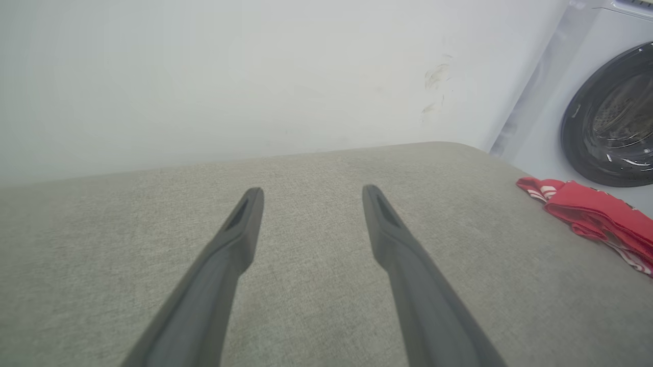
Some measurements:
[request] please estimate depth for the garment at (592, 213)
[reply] around 307 millimetres
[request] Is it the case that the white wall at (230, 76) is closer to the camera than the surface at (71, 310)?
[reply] no
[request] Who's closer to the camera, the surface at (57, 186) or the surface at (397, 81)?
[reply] the surface at (57, 186)
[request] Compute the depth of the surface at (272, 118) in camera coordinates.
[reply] around 530 millimetres
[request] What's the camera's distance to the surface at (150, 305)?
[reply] around 160 millimetres
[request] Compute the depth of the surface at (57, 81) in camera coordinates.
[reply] around 344 millimetres
